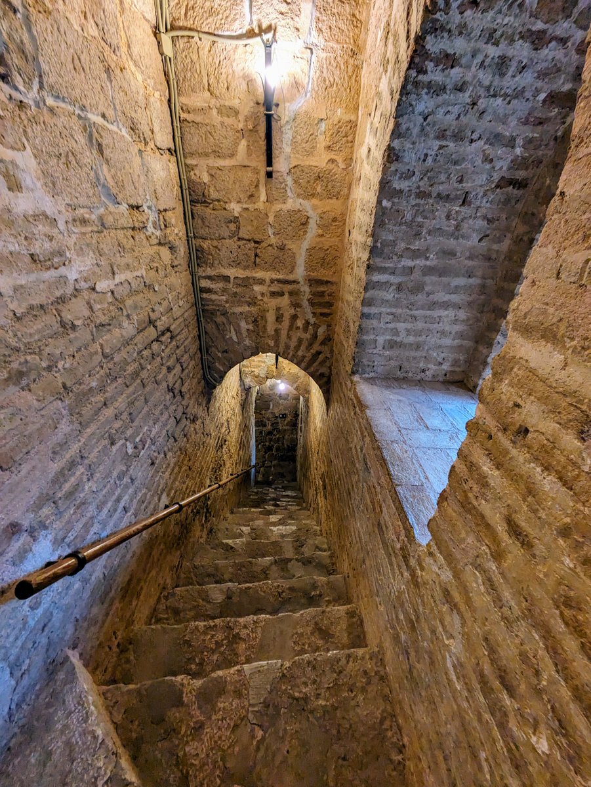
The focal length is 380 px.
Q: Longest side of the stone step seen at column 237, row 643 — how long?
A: approx. 0.82 meters
